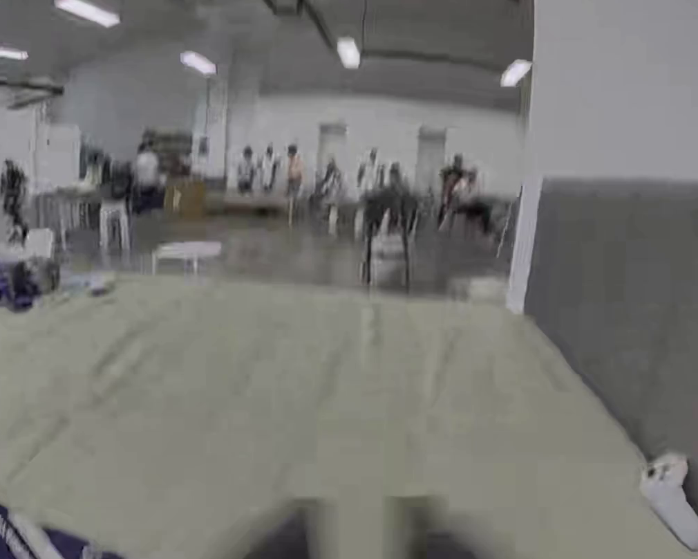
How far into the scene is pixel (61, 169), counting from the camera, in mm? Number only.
4863

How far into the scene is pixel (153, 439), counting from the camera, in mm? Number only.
423

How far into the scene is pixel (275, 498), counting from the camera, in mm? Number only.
357

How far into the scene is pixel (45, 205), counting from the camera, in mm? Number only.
4473

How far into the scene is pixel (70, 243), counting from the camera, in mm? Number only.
4692

